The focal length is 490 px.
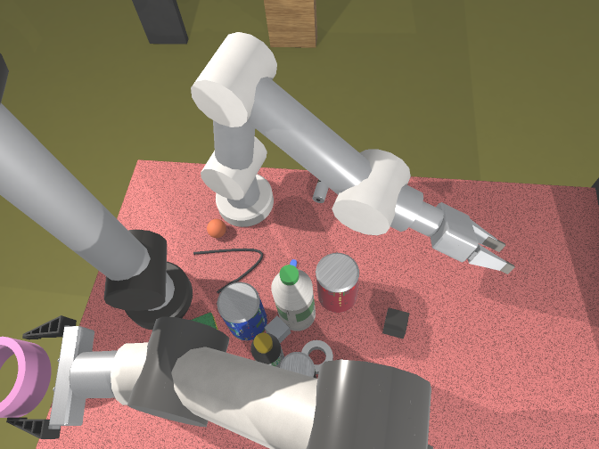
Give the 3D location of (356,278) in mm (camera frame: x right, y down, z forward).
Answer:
(96, 91, 839)

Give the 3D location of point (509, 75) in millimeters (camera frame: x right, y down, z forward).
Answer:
(929, -664, 2261)

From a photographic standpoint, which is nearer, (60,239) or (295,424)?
(295,424)

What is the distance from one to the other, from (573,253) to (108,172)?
1842mm

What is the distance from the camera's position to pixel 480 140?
2098mm

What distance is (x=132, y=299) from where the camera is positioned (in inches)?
32.14

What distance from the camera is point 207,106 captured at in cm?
71.5

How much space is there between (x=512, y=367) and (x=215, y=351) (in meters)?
0.569

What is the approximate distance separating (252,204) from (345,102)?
1379 mm

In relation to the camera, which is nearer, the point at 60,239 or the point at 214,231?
the point at 60,239

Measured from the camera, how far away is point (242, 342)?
90.7 centimetres

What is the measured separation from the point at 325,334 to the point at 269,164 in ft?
4.282

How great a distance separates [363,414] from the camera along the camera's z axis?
0.364m

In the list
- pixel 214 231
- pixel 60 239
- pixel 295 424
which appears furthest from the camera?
pixel 214 231

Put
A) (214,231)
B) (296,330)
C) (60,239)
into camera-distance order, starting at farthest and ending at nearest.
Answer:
(214,231) → (296,330) → (60,239)

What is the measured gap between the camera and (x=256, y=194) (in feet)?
3.272

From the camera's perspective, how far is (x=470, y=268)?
951mm

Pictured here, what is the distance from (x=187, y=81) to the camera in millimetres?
2398

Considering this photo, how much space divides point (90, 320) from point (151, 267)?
0.244 meters

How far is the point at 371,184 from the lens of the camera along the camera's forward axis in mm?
735

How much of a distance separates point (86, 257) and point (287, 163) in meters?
1.460

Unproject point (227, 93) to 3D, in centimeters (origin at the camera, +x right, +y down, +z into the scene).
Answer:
(-9.9, -17.9, 67.0)
